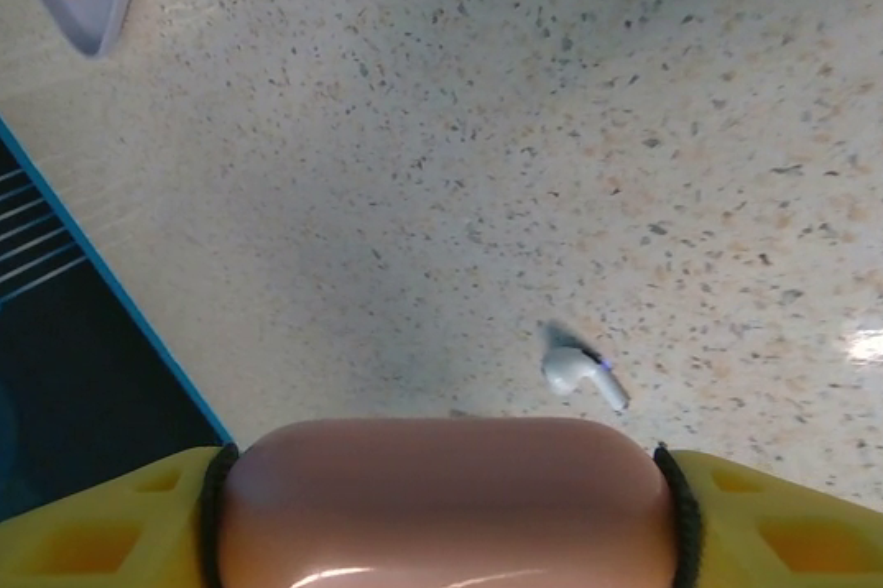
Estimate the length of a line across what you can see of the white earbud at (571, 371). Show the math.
True size ≈ 2.9 cm
Edges: (543, 364), (622, 386)
Apparent size = √((622 - 543)² + (386 - 364)²) = 82 px
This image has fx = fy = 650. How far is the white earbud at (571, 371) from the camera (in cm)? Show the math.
Depth = focal length × true size / apparent size = 650 × 2.9 / 82 = 23.0 cm
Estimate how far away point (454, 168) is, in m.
0.227
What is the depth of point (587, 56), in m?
0.172
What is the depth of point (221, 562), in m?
0.076
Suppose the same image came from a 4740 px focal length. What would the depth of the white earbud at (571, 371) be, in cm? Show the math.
Depth = focal length × true size / apparent size = 4740 × 2.9 / 82 = 167.6 cm
